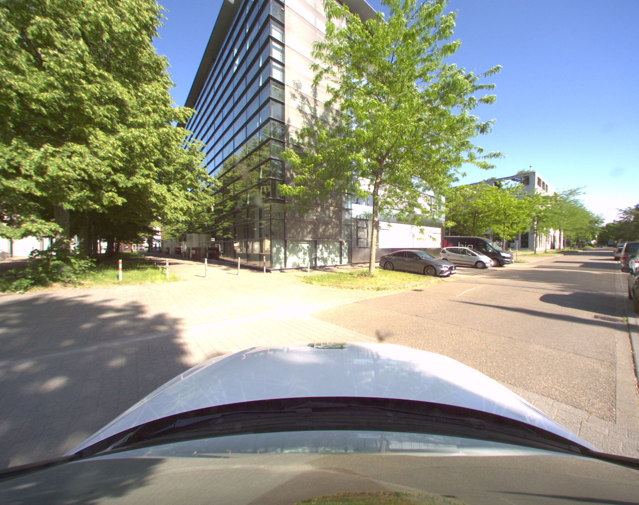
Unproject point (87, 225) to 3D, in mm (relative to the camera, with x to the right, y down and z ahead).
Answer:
(-12553, -1316, 12697)

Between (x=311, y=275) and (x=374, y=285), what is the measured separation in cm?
343

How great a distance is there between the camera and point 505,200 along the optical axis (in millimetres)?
25723

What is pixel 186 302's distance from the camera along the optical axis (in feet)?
22.5

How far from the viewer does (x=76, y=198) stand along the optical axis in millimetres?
6763

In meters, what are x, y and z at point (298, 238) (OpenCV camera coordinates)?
(-1.52, -0.74, 14.08)

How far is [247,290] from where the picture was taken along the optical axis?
8.63 meters

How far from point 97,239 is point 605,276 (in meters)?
32.6

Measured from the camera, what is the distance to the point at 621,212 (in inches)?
2429

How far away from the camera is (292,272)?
13330 millimetres

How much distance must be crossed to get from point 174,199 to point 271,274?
5838mm

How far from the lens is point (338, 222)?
16.1 m

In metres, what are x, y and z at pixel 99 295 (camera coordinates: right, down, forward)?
(-6.96, 1.34, 7.42)

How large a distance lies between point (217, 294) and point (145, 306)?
6.51ft

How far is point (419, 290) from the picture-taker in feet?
31.3

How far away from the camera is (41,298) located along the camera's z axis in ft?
22.2

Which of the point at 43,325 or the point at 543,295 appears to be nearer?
the point at 43,325

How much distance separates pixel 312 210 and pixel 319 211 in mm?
2187

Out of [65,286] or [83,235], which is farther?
[83,235]

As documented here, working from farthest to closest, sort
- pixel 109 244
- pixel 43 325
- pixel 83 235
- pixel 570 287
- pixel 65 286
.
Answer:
pixel 109 244, pixel 83 235, pixel 570 287, pixel 65 286, pixel 43 325

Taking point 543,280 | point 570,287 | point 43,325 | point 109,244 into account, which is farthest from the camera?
point 109,244

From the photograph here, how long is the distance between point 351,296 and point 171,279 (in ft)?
25.1

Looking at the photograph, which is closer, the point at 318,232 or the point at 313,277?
the point at 313,277
